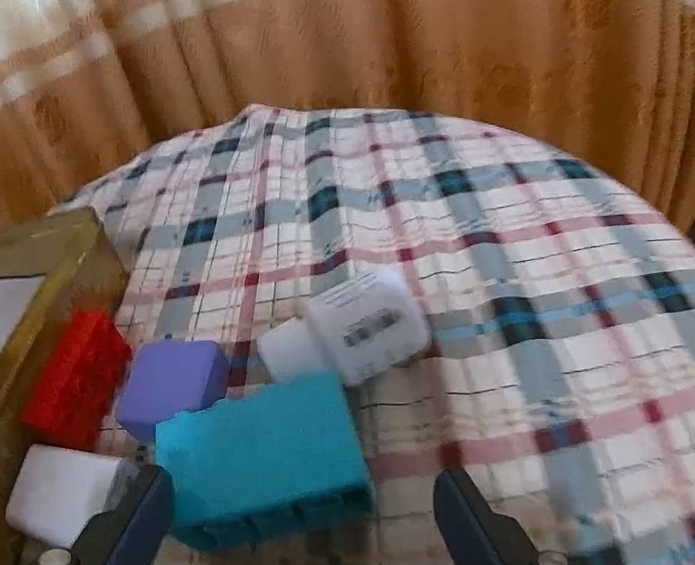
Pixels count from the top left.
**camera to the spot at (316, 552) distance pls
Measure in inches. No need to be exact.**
5 in

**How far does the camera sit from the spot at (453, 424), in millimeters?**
144 mm

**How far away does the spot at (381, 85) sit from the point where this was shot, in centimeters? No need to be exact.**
48 cm

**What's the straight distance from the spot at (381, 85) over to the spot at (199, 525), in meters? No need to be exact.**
0.49 m

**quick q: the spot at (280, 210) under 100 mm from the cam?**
No

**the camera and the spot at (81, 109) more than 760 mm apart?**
No

